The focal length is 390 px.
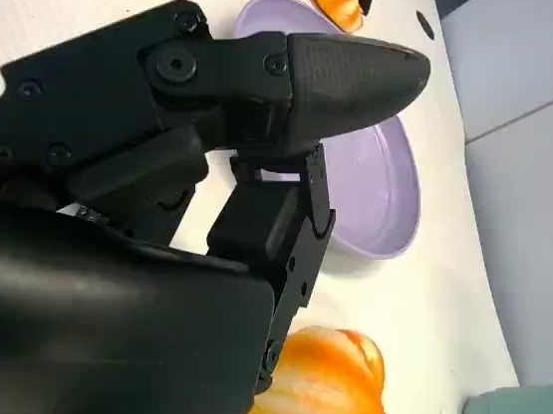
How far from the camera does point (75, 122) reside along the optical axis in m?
0.064

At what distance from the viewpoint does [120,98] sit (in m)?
0.066

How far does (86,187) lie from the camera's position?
0.067m

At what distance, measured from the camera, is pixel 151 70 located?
0.069 metres

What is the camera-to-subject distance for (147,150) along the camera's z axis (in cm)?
6.8

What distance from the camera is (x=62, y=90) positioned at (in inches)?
2.55
